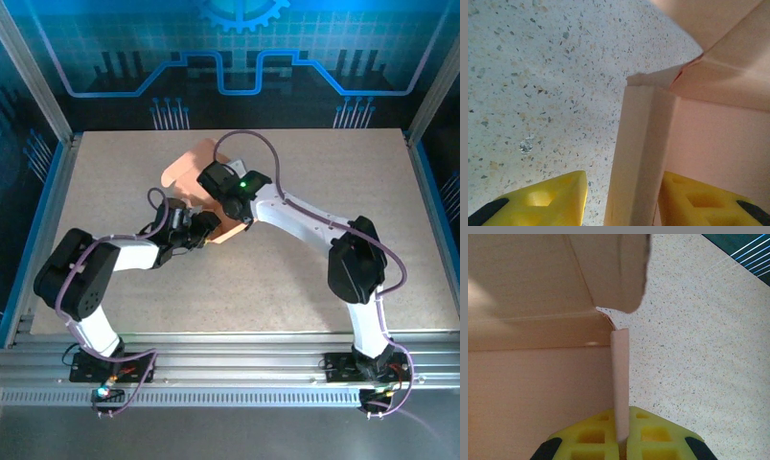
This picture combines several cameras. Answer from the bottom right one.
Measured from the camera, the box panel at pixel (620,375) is 6 centimetres away.
